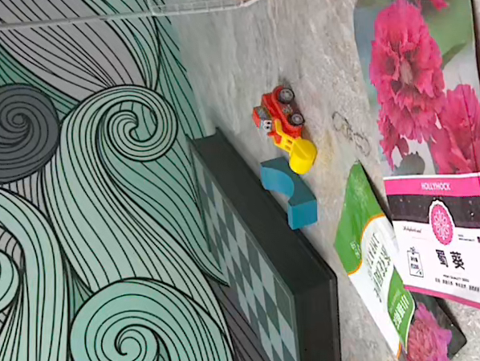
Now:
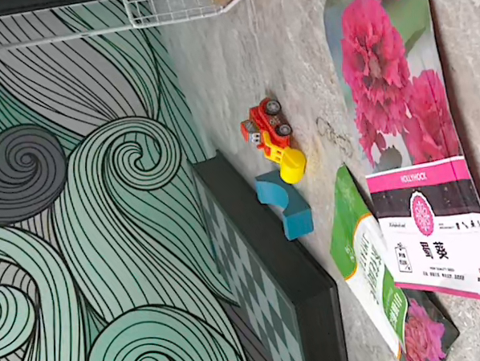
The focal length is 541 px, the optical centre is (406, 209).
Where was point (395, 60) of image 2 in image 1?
[429, 70]
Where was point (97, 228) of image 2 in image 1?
[87, 196]
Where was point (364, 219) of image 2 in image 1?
[376, 219]
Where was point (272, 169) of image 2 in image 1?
[279, 156]
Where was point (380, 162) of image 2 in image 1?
[400, 166]
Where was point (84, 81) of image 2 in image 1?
[83, 44]
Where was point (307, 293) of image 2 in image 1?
[307, 283]
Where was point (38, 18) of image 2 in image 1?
out of view
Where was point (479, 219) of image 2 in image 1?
out of view
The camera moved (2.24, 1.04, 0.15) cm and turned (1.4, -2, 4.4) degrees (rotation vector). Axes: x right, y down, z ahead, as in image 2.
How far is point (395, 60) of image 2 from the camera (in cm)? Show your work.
In image 1: (429, 70)
Lens distortion: small, but non-square pixels can throw off triangulation
Depth ~ 27.6 cm
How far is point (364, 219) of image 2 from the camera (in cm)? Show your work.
In image 1: (376, 219)
Lens distortion: small
Without the rotation = (376, 219) rotated by (-1.4, 2, -4.4) degrees = (396, 234)
Shift in x = 396 - 364 = 32 px
Pixels from centre = 396 - 406 = -10 px
Depth = (focal length * move right - pixels from centre * move ahead) / shift = (541 * 2.24 - (-10) * 0.15) / 32 = (1211.84 - (-1.5)) / 32 = 1213.34 / 32 = 37.9 cm
